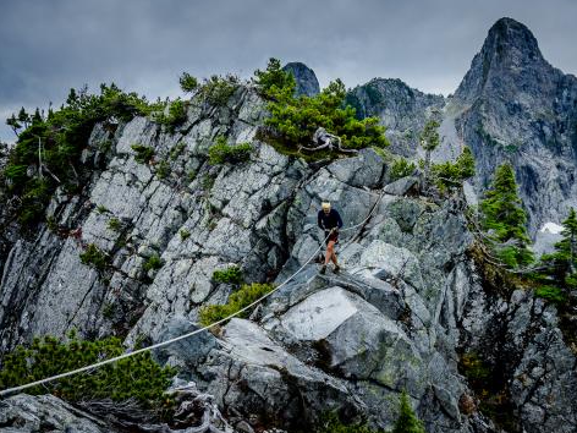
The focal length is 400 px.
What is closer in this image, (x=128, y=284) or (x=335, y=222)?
(x=335, y=222)

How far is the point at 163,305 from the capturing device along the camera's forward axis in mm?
25379

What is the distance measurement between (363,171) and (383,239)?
5.21 meters

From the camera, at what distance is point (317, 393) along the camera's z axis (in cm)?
1085

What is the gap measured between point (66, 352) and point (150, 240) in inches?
854

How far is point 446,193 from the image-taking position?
24582mm

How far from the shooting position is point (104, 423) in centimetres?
713

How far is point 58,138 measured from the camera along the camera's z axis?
39303 mm

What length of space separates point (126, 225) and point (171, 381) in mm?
24719

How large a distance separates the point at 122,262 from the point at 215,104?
45.0 feet

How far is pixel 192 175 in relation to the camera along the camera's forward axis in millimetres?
30079

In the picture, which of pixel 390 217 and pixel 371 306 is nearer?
pixel 371 306

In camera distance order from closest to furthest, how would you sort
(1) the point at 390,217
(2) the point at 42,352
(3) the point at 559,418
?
(2) the point at 42,352 < (1) the point at 390,217 < (3) the point at 559,418

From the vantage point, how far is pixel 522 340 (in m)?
27.7

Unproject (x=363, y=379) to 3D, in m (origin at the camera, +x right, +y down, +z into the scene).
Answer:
(2.36, 5.11, 12.35)

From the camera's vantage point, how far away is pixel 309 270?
53.0 feet

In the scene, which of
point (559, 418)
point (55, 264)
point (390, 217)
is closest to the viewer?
point (390, 217)

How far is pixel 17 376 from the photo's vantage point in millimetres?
7585

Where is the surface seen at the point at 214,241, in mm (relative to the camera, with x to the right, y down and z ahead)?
(-4635, 1596, 25579)

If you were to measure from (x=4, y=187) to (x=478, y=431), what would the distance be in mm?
45603

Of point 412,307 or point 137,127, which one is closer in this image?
point 412,307

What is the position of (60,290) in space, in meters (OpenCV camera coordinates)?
(-17.17, 5.61, 31.05)

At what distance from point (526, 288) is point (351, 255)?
17.6 m
